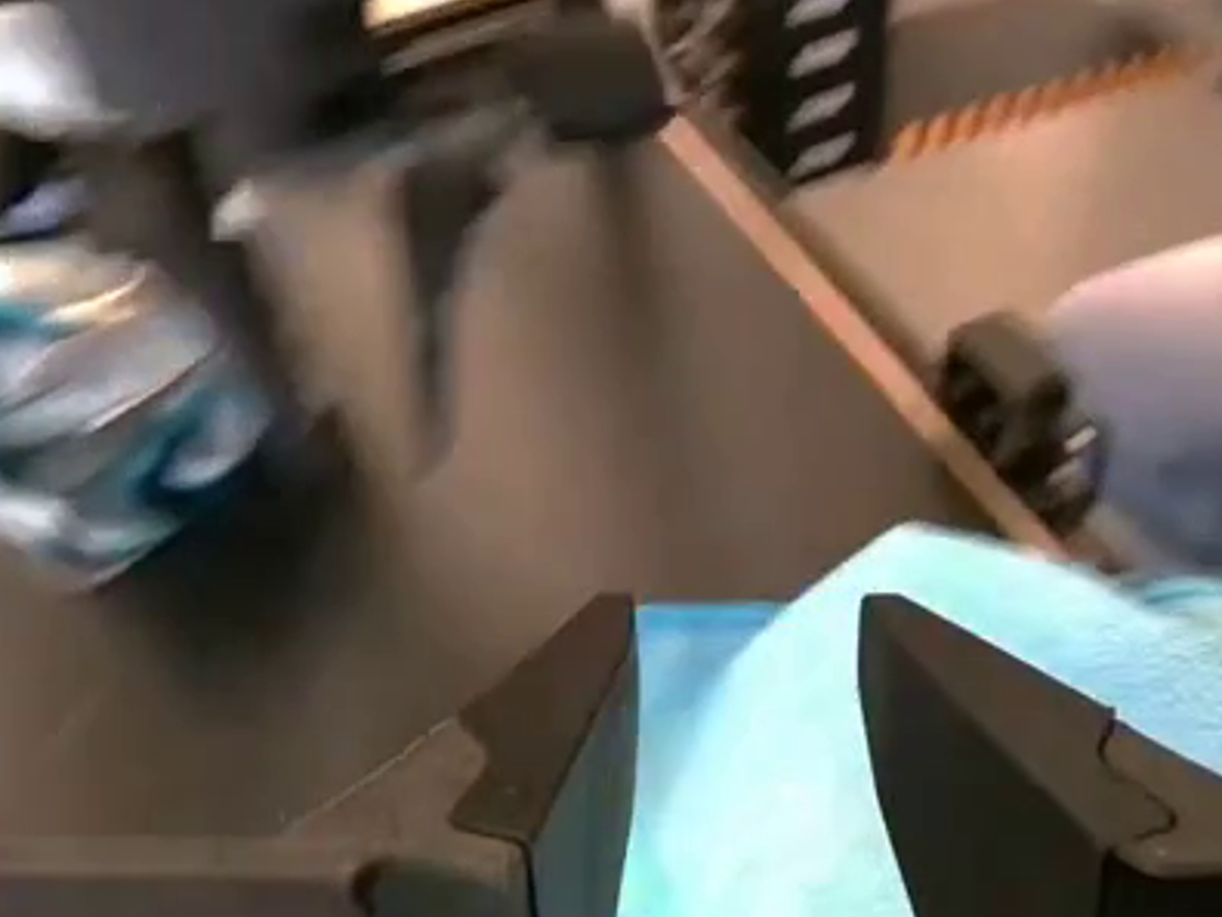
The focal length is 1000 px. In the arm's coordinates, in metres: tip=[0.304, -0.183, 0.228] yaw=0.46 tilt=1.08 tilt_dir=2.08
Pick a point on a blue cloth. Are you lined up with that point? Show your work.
Blue cloth: pixel (742, 819)
Spot straight below the gripper: (763, 895)
Error right in the picture ≈ -0.003 m
Error up in the picture ≈ 0.014 m
Picture right, in the arm's axes = (cos(yaw), sin(yaw)) = (cos(0.46), sin(0.46)) = (0.896, 0.444)
Picture up, in the arm's axes = (-sin(yaw), cos(yaw)) = (-0.444, 0.896)
Move = error right * picture right + error up * picture up = -0.003 * (0.896, 0.444) + 0.014 * (-0.444, 0.896) = (-0.009, 0.011) m
Goal = tip + move = (0.304, -0.183) + (-0.009, 0.011) = (0.295, -0.172) m
Length of the move = sqrt((-0.009)^2 + 0.011^2) = 0.014 m
Lined up (within 0.02 m)? 0.014 < 0.02, so yes
